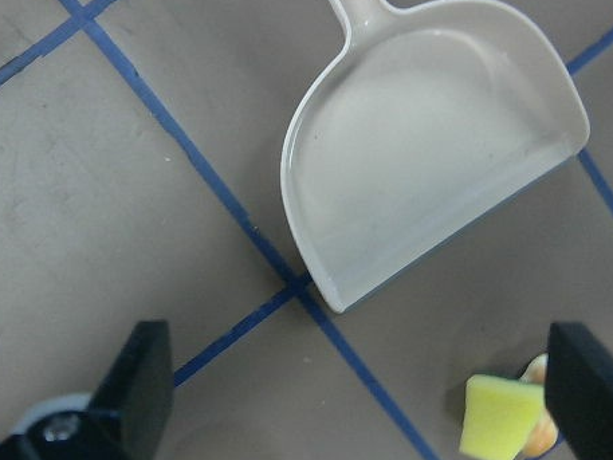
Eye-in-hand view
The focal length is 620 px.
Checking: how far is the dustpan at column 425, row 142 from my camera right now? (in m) I'd say 0.447 metres.
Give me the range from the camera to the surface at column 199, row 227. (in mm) It's roughly 439 millimetres from the lens.
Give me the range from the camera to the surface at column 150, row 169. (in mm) I'd estimate 430 millimetres.
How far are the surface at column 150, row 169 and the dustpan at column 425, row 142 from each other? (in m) That's roughly 0.197 metres.
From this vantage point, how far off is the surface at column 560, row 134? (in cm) Around 45.5 centimetres.
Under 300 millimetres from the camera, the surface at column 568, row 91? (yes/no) No.
